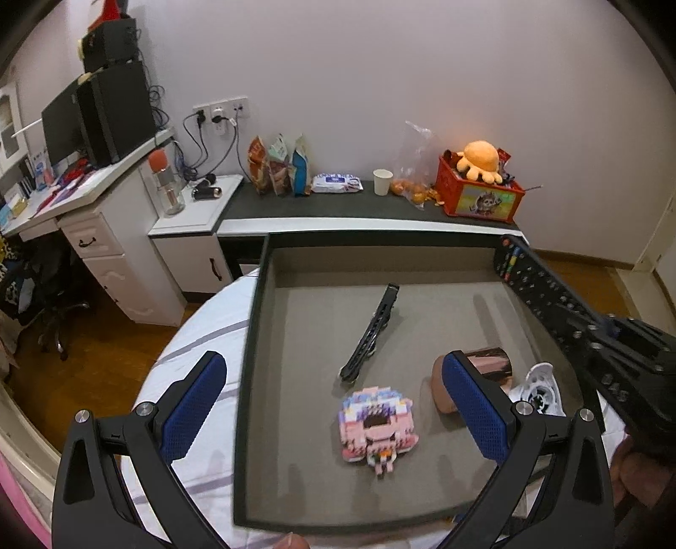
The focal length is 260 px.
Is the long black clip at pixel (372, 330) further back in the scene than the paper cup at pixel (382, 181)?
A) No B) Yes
A)
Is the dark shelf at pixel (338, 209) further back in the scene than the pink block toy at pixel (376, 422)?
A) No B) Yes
B)
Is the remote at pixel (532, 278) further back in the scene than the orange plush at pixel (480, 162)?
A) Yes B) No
B)
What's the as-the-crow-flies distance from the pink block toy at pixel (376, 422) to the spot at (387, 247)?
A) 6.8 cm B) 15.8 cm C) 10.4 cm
B)
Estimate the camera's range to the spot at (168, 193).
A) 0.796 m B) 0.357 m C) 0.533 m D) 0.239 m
A)
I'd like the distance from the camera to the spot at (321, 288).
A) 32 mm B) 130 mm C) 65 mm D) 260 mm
D)
